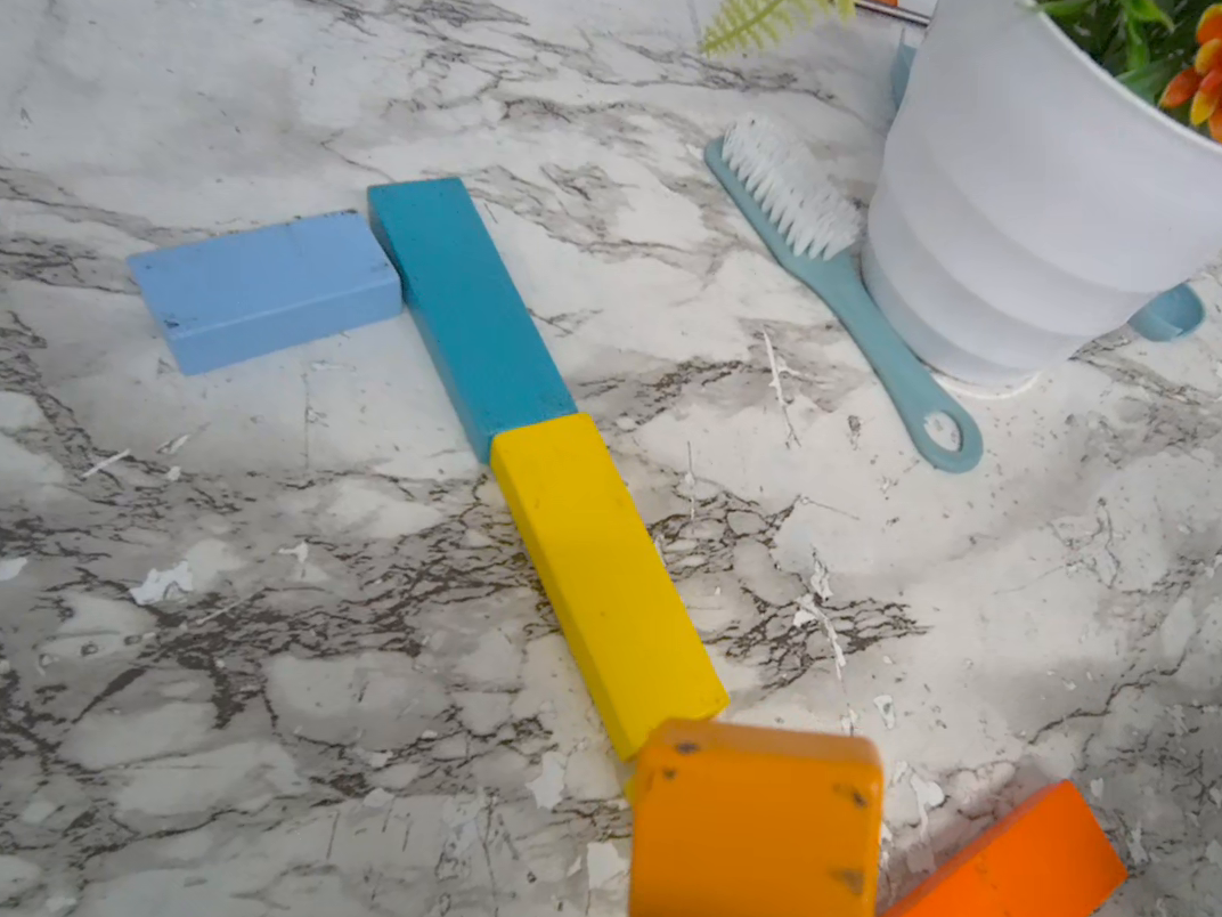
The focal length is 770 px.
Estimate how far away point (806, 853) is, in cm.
7.9
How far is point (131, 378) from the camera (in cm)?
20.1
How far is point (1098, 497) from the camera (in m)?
0.30
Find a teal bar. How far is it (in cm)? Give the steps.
Location: (470, 316)
Edge pixels: (419, 330), (513, 283)
Span in pixels = √((513 - 419)² + (330 - 283)²) = 105 px
Physical span ≈ 3.1 cm
Depth = focal length · physical span / span in pixels = 770 · 3.1 / 105 = 22.7 cm
